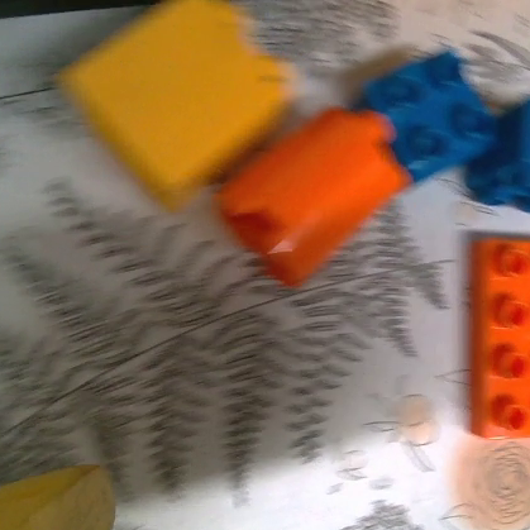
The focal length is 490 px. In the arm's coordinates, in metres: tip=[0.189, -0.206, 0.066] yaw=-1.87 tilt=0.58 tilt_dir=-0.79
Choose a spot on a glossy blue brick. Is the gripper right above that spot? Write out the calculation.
Glossy blue brick: pixel (430, 113)
Where the gripper would land: (280, 430)
Gap right in the picture: about 0.039 m
Gap up in the picture: about 0.090 m
Picture right, in the arm's axes = (cos(yaw), sin(yaw)) = (cos(-1.87), sin(-1.87)) = (-0.295, -0.956)
Picture up, in the arm's axes = (-sin(yaw), cos(yaw)) = (0.956, -0.295)
Move = gap right * picture right + gap up * picture up = 0.039 * (-0.295, -0.956) + 0.090 * (0.956, -0.295) = (0.075, -0.064) m
Target = tip + move = (0.189, -0.206) + (0.075, -0.064) = (0.264, -0.270) m
Distance to move = sqrt(0.075^2 + (-0.064)^2) = 0.099 m
Lined up (within 0.02 m)? 0.099 >= 0.02, so no
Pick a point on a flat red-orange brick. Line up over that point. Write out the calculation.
Flat red-orange brick: pixel (521, 334)
Where the gripper would land: (280, 430)
Gap right in the picture: about 0.077 m
Gap up in the picture: about 0.027 m
Picture right, in the arm's axes = (cos(yaw), sin(yaw)) = (cos(-1.87), sin(-1.87)) = (-0.295, -0.956)
Picture up, in the arm's axes = (-sin(yaw), cos(yaw)) = (0.956, -0.295)
Move = gap right * picture right + gap up * picture up = 0.077 * (-0.295, -0.956) + 0.027 * (0.956, -0.295) = (0.003, -0.082) m
Target = tip + move = (0.189, -0.206) + (0.003, -0.082) = (0.192, -0.288) m
Distance to move = sqrt(0.003^2 + (-0.082)^2) = 0.082 m
Lined up before the move (within 0.02 m)? 0.082 >= 0.02, so no
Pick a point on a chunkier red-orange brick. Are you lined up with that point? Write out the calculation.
Chunkier red-orange brick: pixel (311, 190)
Where the gripper would land: (280, 430)
Gap right in the picture: about 0.002 m
Gap up in the picture: about 0.062 m
Picture right, in the arm's axes = (cos(yaw), sin(yaw)) = (cos(-1.87), sin(-1.87)) = (-0.295, -0.956)
Picture up, in the arm's axes = (-sin(yaw), cos(yaw)) = (0.956, -0.295)
Move = gap right * picture right + gap up * picture up = 0.002 * (-0.295, -0.956) + 0.062 * (0.956, -0.295) = (0.059, -0.020) m
Target = tip + move = (0.189, -0.206) + (0.059, -0.020) = (0.248, -0.226) m
Distance to move = sqrt(0.059^2 + (-0.020)^2) = 0.062 m
Lined up (within 0.02 m)? 0.062 >= 0.02, so no
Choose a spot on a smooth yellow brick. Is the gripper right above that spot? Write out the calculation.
Smooth yellow brick: pixel (177, 95)
Where the gripper would land: (280, 430)
Gap right in the picture: about -0.029 m
Gap up in the picture: about 0.081 m
Picture right, in the arm's axes = (cos(yaw), sin(yaw)) = (cos(-1.87), sin(-1.87)) = (-0.295, -0.956)
Picture up, in the arm's axes = (-sin(yaw), cos(yaw)) = (0.956, -0.295)
Move = gap right * picture right + gap up * picture up = -0.029 * (-0.295, -0.956) + 0.081 * (0.956, -0.295) = (0.086, 0.004) m
Target = tip + move = (0.189, -0.206) + (0.086, 0.004) = (0.275, -0.202) m
Distance to move = sqrt(0.086^2 + 0.004^2) = 0.086 m
Lined up (within 0.02 m)? 0.086 >= 0.02, so no
